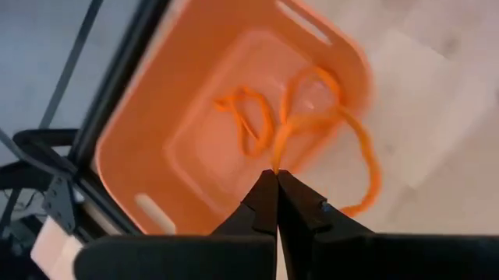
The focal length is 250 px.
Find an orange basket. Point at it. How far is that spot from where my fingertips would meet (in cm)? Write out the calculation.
Where the fingertips would meet: at (275, 186), depth ~ 11.0 cm
Orange basket: at (179, 175), depth ~ 27.4 cm
Forward = object depth - fingertip depth = 27.4 - 11.0 = 16.4 cm
Right of the fingertips ~ -8.8 cm
Down from the fingertips ~ 1.7 cm
Distance = sqrt(forward**2 + right**2 + down**2) = sqrt(16.4**2 + (-8.8)**2 + 1.7**2) = 18.7 cm
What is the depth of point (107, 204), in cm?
29.7
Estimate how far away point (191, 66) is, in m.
0.22
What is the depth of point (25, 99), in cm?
165.0
